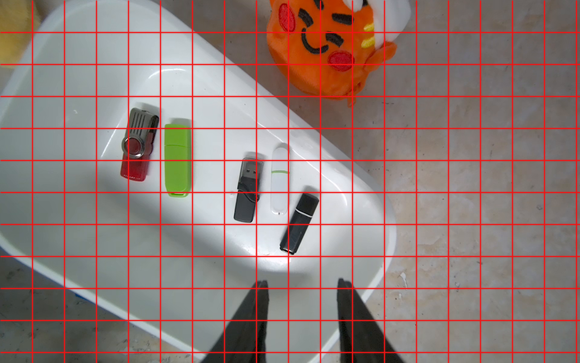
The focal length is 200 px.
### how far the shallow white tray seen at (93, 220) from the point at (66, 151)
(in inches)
Approx. 2.3in.

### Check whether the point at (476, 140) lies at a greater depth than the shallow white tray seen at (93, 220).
Yes.

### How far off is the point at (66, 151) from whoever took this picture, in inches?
Approx. 6.6in.

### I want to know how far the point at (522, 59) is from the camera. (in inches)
Approx. 7.9in.

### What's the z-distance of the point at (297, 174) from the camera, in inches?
Approx. 7.7in.

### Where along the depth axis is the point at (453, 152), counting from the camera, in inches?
Approx. 8.2in.

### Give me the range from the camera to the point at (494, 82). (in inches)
Approx. 8.0in.

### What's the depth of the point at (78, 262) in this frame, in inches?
Approx. 5.3in.

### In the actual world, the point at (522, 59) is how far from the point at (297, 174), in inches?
Approx. 9.8in.

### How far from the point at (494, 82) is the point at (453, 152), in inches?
Approx. 2.9in.

